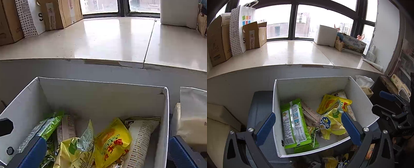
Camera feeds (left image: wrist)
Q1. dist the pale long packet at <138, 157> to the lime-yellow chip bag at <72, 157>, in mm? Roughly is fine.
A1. 103 mm.

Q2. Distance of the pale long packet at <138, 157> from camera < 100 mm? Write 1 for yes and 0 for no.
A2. 0

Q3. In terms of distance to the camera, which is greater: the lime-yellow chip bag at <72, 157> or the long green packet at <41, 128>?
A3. The long green packet.

